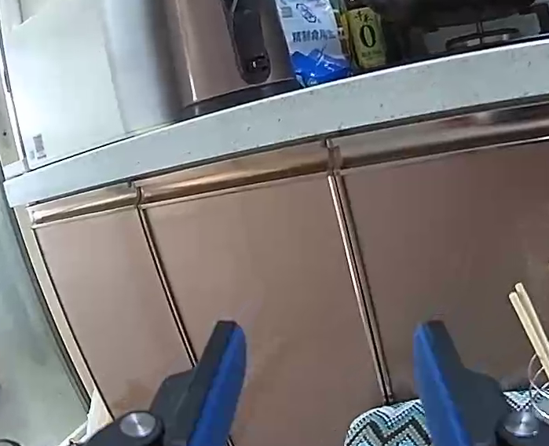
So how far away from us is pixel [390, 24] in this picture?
33 inches
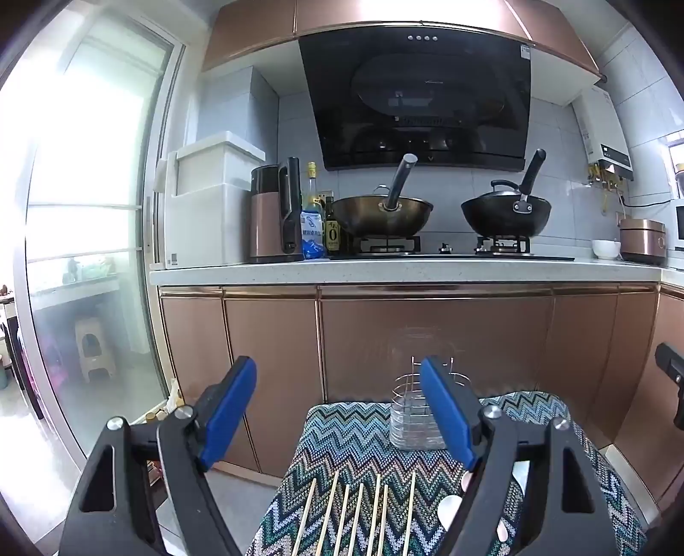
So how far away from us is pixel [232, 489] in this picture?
28 inches
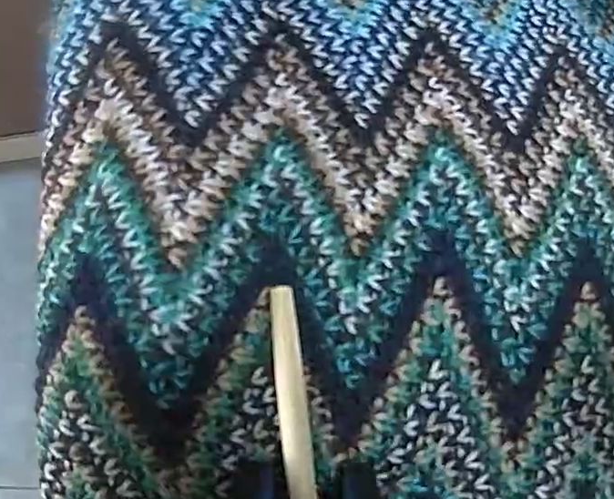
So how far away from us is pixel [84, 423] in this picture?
4 inches
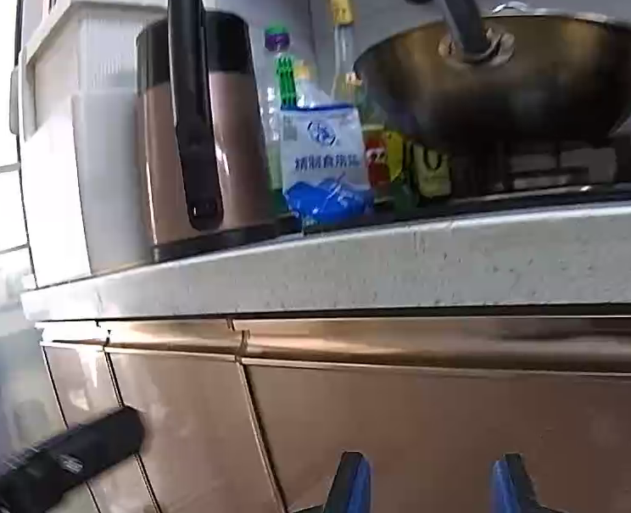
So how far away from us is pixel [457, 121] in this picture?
19 inches
